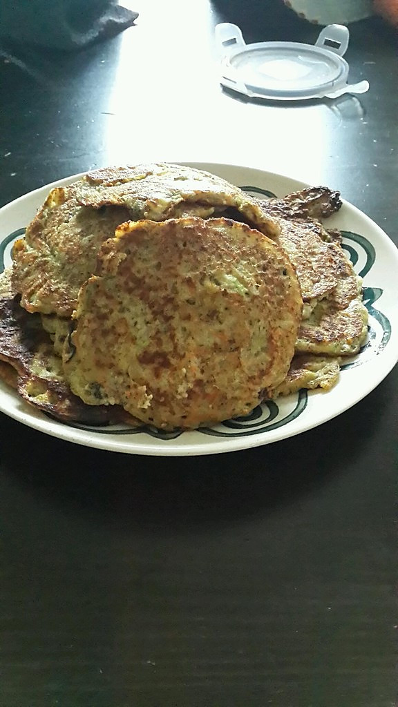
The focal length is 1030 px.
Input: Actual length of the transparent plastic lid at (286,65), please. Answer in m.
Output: 0.130
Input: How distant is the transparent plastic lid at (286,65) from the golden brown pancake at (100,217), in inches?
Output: 16.6
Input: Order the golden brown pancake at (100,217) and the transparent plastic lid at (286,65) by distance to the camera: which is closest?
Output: golden brown pancake
